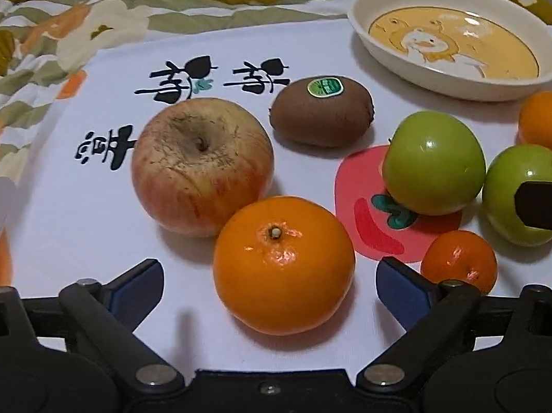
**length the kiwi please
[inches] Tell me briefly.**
It's about 2.5in long.

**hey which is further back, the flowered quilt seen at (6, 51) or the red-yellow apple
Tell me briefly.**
The flowered quilt is further away.

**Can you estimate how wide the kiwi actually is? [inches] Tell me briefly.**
I'd put it at 1.7in.

